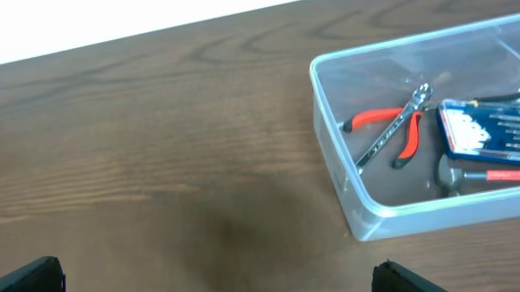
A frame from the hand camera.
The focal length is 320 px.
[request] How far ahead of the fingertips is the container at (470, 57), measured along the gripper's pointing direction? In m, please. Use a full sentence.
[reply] Along where the gripper points, the separation between its tips and the container is 0.308 metres.
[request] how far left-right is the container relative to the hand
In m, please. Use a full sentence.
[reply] The side offset from the fingertips to the container works out to 0.287 metres to the right.
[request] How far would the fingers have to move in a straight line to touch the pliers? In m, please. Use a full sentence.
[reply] The distance separating the pliers from the fingertips is 0.362 metres.
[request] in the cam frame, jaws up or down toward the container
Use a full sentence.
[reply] Judging by the wrist camera, the tool tip reaches alignment with the container by moving up.
